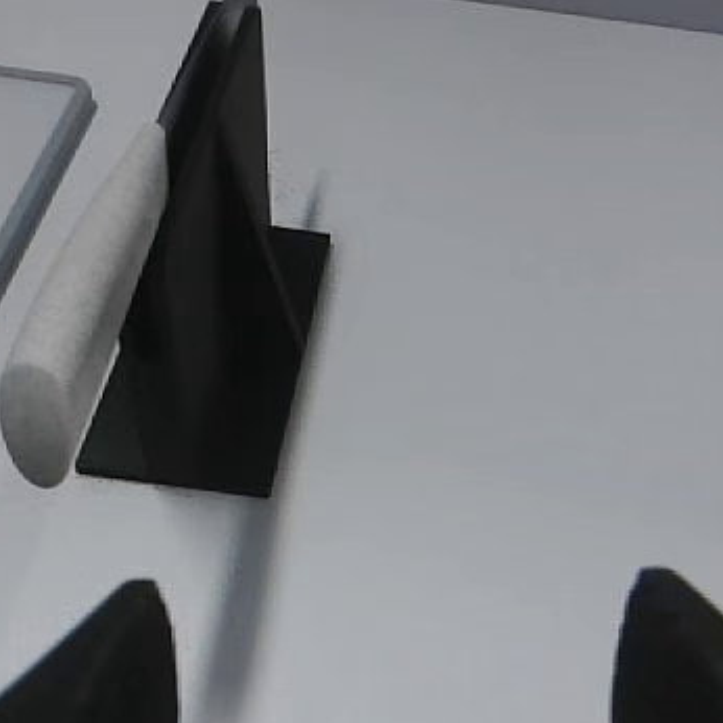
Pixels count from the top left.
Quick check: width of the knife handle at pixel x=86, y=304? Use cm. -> 2.4 cm.
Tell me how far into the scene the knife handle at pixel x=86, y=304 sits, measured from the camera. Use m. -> 0.269 m.
